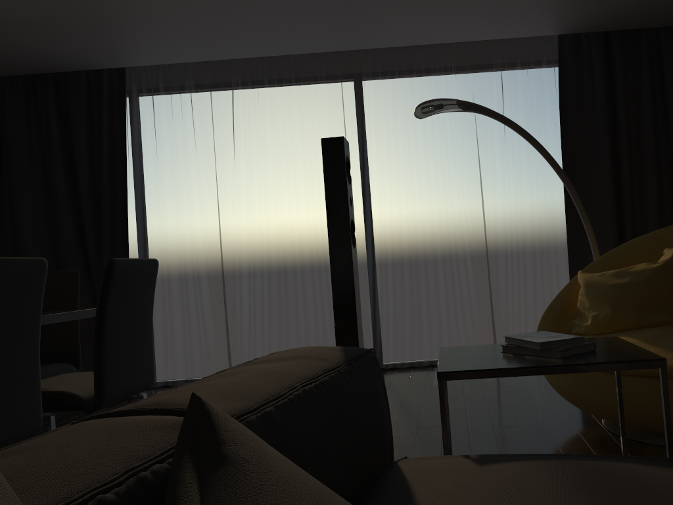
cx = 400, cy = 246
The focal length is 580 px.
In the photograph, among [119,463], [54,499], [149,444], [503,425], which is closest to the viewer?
[54,499]

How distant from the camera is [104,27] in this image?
3676mm

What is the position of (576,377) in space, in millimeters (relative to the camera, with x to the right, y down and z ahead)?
(816, 605, 2672)

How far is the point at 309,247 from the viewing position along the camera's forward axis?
4.82 metres

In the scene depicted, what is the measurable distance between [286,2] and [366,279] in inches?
87.2

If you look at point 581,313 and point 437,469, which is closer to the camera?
point 437,469

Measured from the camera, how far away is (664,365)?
151cm

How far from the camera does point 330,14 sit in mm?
3733

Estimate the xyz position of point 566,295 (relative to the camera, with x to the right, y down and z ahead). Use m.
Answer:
(0.97, 0.28, 3.37)

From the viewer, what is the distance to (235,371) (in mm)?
1125

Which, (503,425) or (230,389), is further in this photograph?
(503,425)

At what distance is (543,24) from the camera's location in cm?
414

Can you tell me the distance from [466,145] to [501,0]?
1364 mm

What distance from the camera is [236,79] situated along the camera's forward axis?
4.84m

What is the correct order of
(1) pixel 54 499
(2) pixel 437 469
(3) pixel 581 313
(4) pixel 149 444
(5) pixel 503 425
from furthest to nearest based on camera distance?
1. (3) pixel 581 313
2. (5) pixel 503 425
3. (2) pixel 437 469
4. (4) pixel 149 444
5. (1) pixel 54 499

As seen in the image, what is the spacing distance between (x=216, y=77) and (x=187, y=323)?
6.74 ft

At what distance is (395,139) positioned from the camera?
4786mm

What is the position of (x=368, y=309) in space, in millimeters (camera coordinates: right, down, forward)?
(-264, 519, 4793)

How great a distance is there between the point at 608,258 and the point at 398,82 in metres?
2.39

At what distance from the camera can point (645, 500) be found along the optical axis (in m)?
0.96

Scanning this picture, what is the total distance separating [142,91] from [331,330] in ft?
8.30

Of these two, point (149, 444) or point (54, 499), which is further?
point (149, 444)

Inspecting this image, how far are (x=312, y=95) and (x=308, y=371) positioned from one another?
4.04 metres
